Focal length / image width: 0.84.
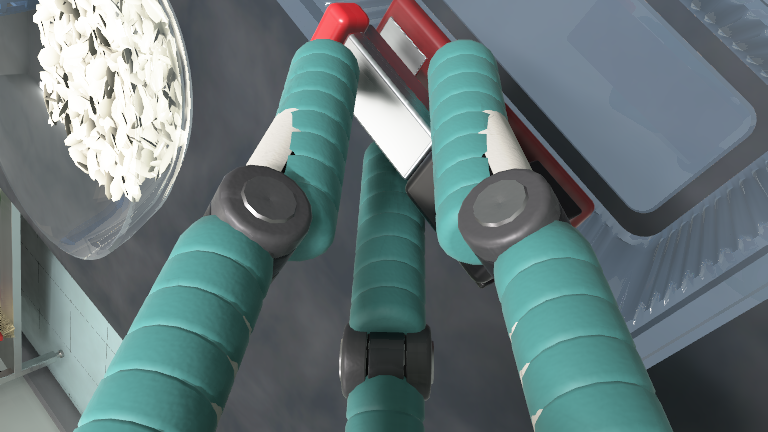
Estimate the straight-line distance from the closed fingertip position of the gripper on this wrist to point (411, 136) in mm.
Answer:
4

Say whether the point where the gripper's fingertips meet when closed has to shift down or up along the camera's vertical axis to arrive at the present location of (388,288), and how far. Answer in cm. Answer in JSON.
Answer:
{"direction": "down", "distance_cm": 2.9}

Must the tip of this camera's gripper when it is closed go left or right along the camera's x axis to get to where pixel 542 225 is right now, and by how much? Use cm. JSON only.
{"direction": "right", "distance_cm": 1.9}

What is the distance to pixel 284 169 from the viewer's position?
0.324ft

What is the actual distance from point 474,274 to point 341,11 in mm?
60

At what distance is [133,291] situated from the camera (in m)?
0.413

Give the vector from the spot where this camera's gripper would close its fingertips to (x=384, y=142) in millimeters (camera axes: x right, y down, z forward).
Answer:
(-2, 1, 4)

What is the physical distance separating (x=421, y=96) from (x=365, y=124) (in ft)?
0.043

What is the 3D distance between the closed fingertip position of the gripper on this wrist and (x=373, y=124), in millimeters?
7

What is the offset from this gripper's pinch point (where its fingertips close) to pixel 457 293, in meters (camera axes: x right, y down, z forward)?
(0.025, 0.045, 0.108)

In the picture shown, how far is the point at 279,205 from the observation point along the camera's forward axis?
0.294ft

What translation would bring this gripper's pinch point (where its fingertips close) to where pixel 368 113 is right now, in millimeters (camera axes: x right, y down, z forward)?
(-5, -5, 5)

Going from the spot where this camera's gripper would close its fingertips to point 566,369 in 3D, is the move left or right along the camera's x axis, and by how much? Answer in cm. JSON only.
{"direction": "right", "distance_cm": 1.8}

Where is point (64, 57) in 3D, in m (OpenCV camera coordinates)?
(-0.174, -0.086, 0.351)

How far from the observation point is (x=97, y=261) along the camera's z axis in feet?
1.435

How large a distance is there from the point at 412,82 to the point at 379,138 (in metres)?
0.014

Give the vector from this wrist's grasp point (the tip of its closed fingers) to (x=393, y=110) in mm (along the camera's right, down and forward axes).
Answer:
(0, -5, 0)

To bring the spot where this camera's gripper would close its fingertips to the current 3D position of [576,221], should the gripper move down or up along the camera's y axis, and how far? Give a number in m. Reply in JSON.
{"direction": "down", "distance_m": 0.018}

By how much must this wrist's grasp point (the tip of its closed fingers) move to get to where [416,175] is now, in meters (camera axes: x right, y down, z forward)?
(0.005, 0.009, -0.001)

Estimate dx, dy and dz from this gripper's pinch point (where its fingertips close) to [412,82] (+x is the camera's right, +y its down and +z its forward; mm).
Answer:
(4, -11, 7)
